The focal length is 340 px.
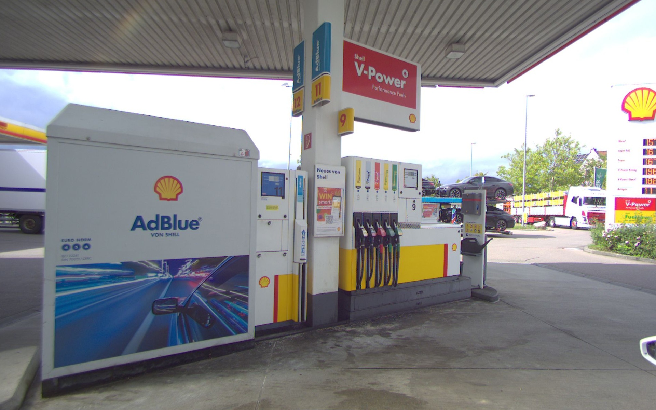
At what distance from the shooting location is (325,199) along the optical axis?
13.9 ft

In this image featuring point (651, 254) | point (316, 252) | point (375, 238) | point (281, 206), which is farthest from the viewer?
point (651, 254)

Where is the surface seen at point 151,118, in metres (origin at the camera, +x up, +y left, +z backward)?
(0.79, 1.65, -3.10)

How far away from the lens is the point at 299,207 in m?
4.08

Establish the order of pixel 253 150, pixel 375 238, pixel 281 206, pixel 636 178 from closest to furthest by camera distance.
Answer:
pixel 253 150
pixel 281 206
pixel 375 238
pixel 636 178

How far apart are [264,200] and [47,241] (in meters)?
1.93

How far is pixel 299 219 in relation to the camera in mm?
4052

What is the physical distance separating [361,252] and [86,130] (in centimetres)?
324

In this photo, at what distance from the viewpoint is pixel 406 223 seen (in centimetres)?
509

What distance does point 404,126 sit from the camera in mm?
5329

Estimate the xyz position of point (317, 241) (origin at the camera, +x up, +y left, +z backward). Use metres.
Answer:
(-0.42, 0.16, -4.26)

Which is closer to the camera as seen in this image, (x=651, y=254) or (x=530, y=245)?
(x=651, y=254)

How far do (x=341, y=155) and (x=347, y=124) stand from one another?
48cm

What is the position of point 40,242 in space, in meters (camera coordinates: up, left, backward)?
(-0.26, 2.27, -2.63)

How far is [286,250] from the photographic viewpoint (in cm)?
398

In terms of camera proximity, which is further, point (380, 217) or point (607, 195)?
point (607, 195)

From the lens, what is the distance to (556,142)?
186 ft

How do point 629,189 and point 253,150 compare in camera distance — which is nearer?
point 253,150

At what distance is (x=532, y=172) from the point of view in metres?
70.1

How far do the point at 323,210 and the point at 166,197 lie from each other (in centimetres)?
183

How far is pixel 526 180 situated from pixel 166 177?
79311 millimetres

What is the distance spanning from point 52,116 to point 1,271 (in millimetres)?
7454

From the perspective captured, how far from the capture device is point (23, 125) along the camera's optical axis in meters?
19.0
